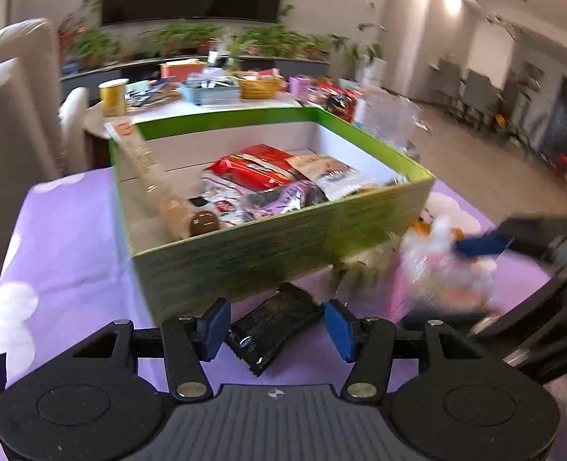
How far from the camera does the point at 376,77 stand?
2861 mm

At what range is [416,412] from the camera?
46 millimetres

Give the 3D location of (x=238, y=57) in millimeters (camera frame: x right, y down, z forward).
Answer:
(-193, -759, 1103)

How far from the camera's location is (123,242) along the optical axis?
226mm

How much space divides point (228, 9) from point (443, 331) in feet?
8.94

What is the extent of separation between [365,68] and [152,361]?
131.59 inches

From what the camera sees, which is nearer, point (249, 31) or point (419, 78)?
point (249, 31)

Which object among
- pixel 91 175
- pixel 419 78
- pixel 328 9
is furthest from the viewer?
pixel 419 78

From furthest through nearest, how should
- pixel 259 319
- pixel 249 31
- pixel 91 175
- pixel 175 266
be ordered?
pixel 249 31 → pixel 91 175 → pixel 259 319 → pixel 175 266

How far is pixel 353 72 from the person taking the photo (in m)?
2.85

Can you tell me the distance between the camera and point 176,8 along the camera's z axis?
5.627 ft

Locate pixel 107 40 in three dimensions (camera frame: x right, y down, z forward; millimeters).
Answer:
(-1295, -1431, 1524)

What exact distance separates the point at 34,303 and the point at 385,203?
0.963 feet

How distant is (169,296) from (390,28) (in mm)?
4193

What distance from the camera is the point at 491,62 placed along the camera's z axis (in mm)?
3344

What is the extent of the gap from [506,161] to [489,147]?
32.4 cm

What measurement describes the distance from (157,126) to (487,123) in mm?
4913

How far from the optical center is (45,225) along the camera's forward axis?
0.22 meters

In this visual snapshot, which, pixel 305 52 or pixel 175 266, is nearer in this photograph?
pixel 175 266

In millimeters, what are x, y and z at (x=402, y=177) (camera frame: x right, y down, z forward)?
(131, -58, 296)

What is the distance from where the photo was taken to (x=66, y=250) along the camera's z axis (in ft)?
0.67

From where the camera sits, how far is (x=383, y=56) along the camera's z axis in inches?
129.23

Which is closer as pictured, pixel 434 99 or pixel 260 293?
pixel 260 293
